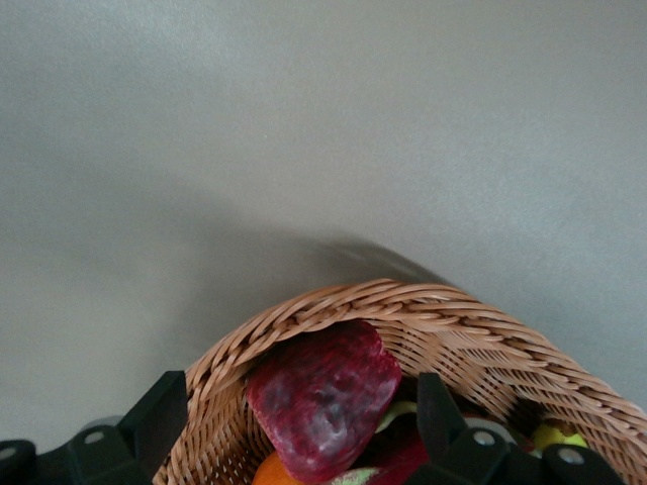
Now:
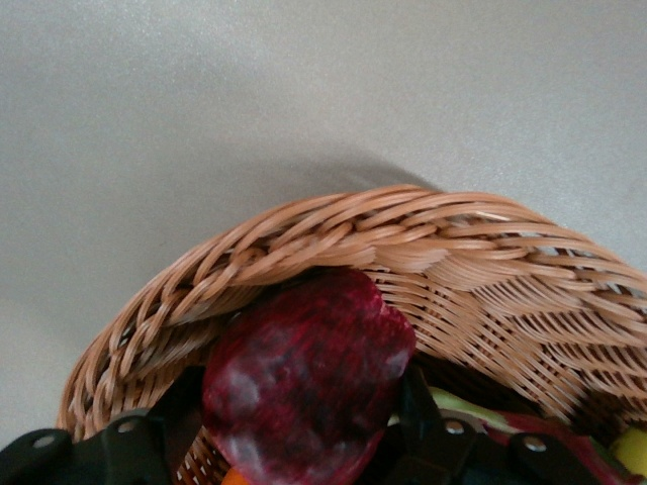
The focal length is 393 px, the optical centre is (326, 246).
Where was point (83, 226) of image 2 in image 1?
[150, 288]
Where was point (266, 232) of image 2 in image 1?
[298, 310]
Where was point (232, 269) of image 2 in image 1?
[276, 333]
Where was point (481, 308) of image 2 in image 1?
[440, 343]
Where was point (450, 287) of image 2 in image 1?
[417, 329]
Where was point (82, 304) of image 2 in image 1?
[146, 344]
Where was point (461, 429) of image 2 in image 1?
on the gripper
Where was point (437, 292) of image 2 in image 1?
[409, 332]
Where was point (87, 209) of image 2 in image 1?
[154, 275]
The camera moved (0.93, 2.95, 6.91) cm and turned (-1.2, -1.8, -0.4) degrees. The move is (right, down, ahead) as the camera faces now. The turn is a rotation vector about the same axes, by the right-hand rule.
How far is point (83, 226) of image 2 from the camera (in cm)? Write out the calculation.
Same point in image 1: (150, 288)
Lens distortion: small
Corrected for the turn = (150, 288) rotated by (1.2, 1.8, 0.4) degrees = (165, 278)
Parallax in x = 165 - 83 = 82 px
Pixels from centre = 165 - 326 = -161 px
Depth = (focal length * move right - pixels from centre * move ahead) / parallax = (393 * 0.93 - (-161) * 6.91) / 82 = (365.49 - (-1112.51)) / 82 = 1478 / 82 = 18.0 cm
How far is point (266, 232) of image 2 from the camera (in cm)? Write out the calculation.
Same point in image 1: (298, 310)
Lens distortion: small
Corrected for the turn = (298, 310) rotated by (1.2, 1.8, 0.4) degrees = (310, 301)
Parallax in y = 301 - 232 = 69 px
Pixels from centre = 301 - 246 = 55 px
Depth = (focal length * move down - pixels from centre * move ahead) / parallax = (393 * 2.95 - 55 * 6.91) / 69 = (1159.35 - 380.05) / 69 = 779.3 / 69 = 11.3 cm
